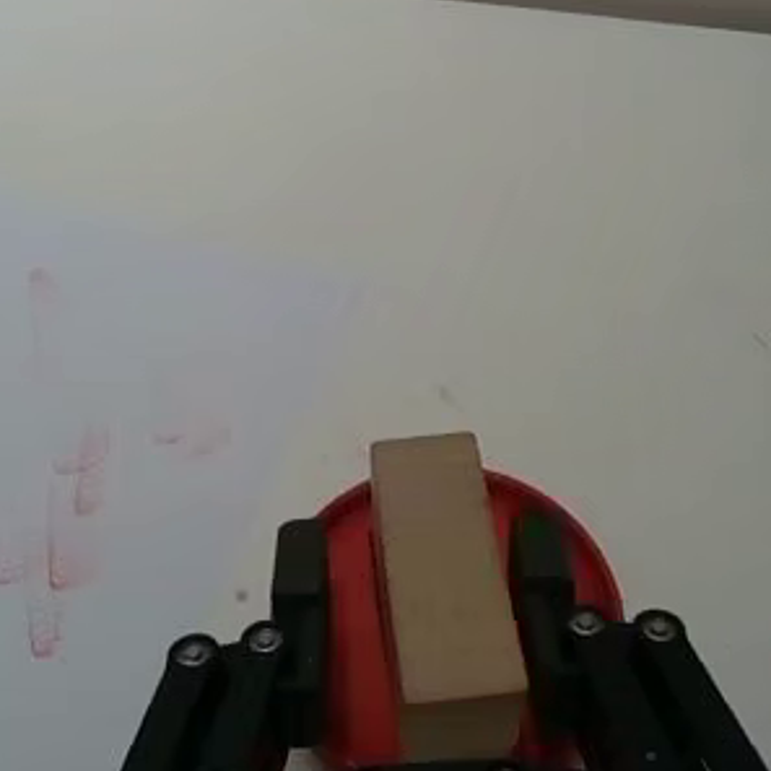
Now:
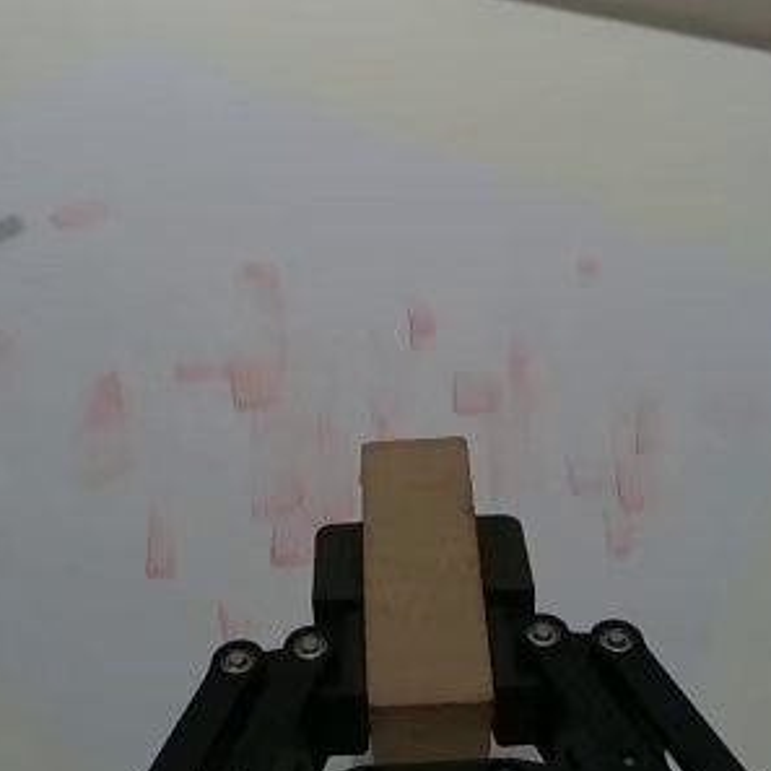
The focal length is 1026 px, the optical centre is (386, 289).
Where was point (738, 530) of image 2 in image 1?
[131, 538]
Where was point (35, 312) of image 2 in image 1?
out of view
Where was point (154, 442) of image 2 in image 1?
out of view
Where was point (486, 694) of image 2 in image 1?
on the gripper
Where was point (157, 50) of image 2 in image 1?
out of view
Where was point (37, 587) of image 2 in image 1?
out of view
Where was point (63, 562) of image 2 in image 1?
out of view
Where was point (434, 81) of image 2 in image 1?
out of view
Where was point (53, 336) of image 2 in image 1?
out of view
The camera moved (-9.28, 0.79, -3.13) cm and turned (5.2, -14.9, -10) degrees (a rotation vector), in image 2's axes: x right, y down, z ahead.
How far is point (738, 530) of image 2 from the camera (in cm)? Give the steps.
In image 1: (131, 538)
Lens distortion: small
Corrected for the turn = (131, 538) rotated by (-5.2, 14.9, 10) degrees = (352, 603)
Shift in x = 352 - 738 = -386 px
Pixels from centre = 352 - 386 = -34 px
Depth = (focal length · move right - pixels from centre · move ahead) / shift = (1026 · (-9.28) - (-34) · (-3.13)) / (-386) = (-9521.28 - 106.42) / (-386) = -9627.7 / (-386) = 24.9 cm
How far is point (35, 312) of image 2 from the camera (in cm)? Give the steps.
In image 1: out of view, so can't triangulate
Depth ≈ 31.4 cm
